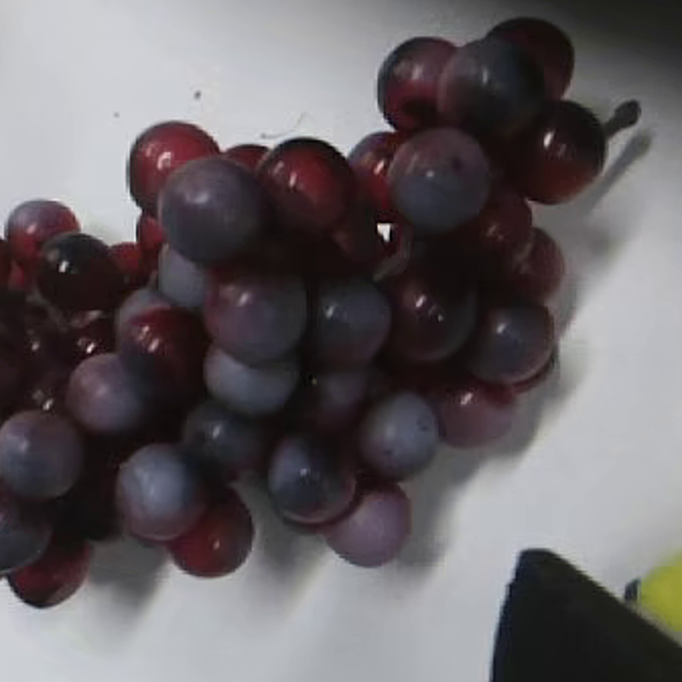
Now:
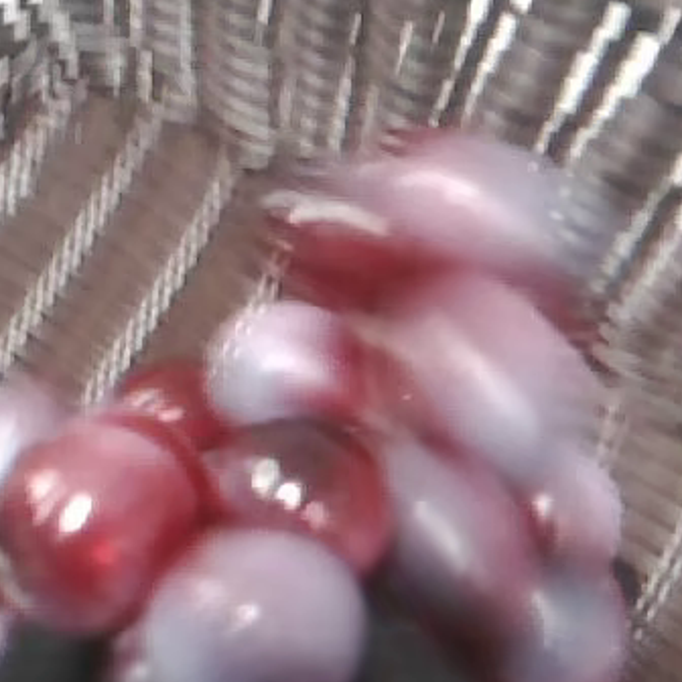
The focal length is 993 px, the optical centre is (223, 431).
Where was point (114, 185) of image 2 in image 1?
out of view
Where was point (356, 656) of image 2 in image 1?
moved
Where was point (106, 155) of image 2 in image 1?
out of view
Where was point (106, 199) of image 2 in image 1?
out of view
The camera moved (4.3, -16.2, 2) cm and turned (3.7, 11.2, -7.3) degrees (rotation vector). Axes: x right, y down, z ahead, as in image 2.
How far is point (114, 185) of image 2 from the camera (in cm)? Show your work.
Match in image 1: out of view, so can't triangulate
Depth ≈ 24.0 cm
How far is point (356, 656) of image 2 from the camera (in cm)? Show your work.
Match in image 1: it moved, so can't triangulate
Depth ≈ 9.5 cm
